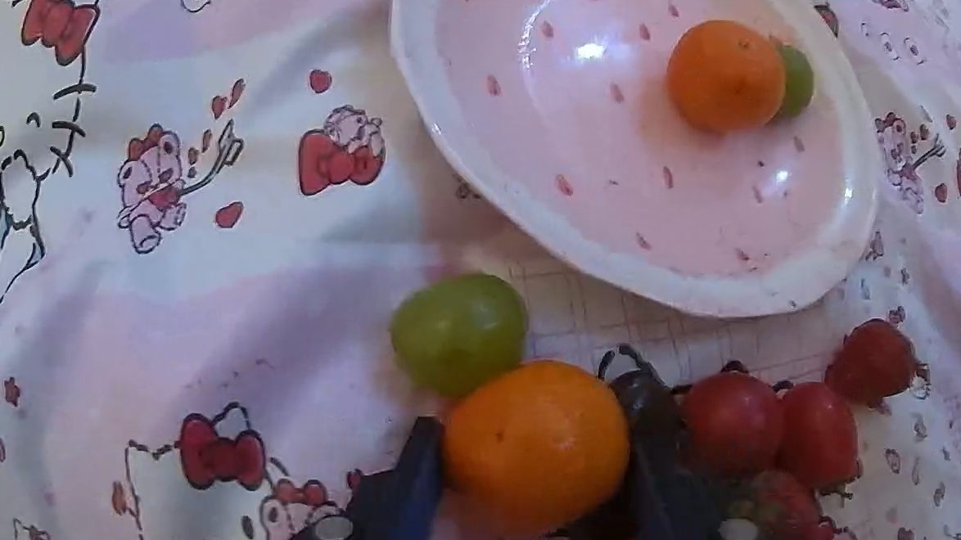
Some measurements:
**Is the orange fruit @ x=537, y=444 less than 30mm in width? Format: JSON**
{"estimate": false}

**In the camera's frame, what displacement brings the orange fruit @ x=537, y=444 to where the green grape @ x=459, y=333 is? Give left/right, up/down and forward/back. [millimetres] Count right and down and forward as positive. Format: JSON**
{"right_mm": -17, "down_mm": -21, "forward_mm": 15}

**If someone dragged the green grape to the pink strawberry-print plate @ x=546, y=5, would that drag bring the object closer to the camera or farther from it? Format: JSON**
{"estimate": "farther"}

**Using the green grape as the anchor, which vertical direction in the image is the pink strawberry-print plate @ x=546, y=5? Answer up or down. Format: JSON**
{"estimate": "up"}

